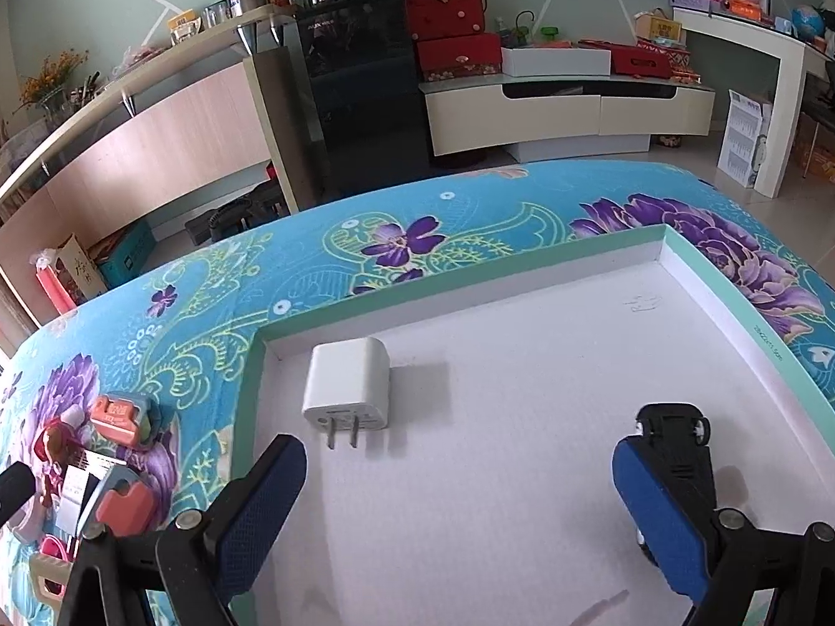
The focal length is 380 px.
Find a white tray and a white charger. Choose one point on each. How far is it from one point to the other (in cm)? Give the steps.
White tray: pixel (764, 333), depth ≈ 16.8 cm
White charger: pixel (347, 393), depth ≈ 17.8 cm
Gap across the image ≈ 23.2 cm
Depth gap = 17.8 − 16.8 = 1.0 cm
Straight-line distance = √(gap across the image² + depth gap²) = √(23.2² + 1.0²) = 23.2 cm
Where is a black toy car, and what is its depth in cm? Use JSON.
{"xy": [677, 446], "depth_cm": 13.6}
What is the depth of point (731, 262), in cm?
24.5
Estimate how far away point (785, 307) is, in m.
0.205
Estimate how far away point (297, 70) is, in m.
1.066
